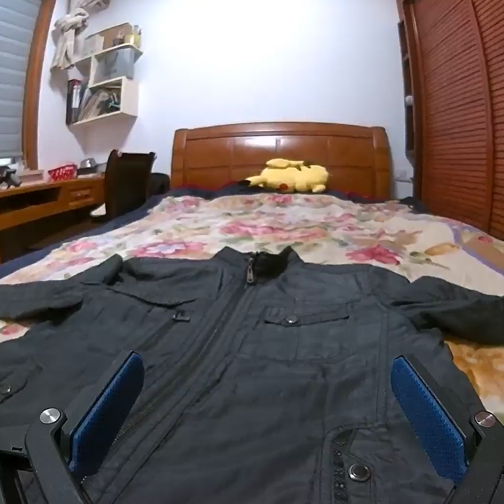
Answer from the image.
Seen from the camera, does the yellow plush toy have to move closer or farther to get over to the dark garment near x=268, y=356?
=> closer
Looking from the dark garment near x=268, y=356 in the image, is the wooden headboard near x=217, y=156 up or down?
=> up
Okay, so there's the wooden headboard near x=217, y=156. Is the dark garment near x=268, y=356 farther from the camera than that, or closer?
=> closer
